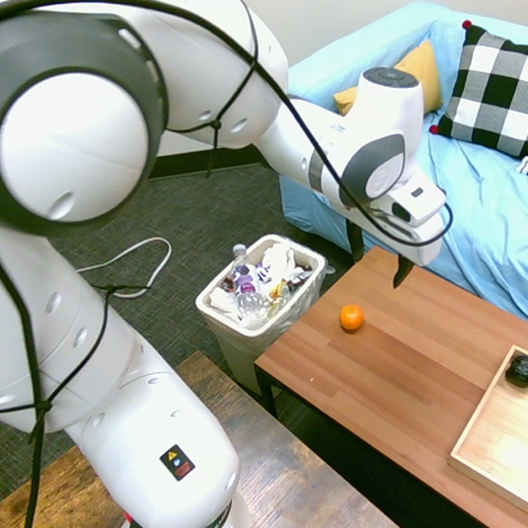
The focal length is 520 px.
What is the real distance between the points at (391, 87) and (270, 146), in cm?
15.9
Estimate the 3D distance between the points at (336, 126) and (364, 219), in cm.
22.2
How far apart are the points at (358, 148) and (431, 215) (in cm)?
18.1
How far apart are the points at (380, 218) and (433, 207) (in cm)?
9.7
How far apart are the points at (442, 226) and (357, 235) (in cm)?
17.3
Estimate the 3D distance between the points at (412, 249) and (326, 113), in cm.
23.6
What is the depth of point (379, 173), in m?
0.608
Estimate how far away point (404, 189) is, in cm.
70.1
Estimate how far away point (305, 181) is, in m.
0.643
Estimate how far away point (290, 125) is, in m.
0.626
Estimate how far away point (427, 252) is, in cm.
73.3
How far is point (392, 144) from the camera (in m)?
0.606
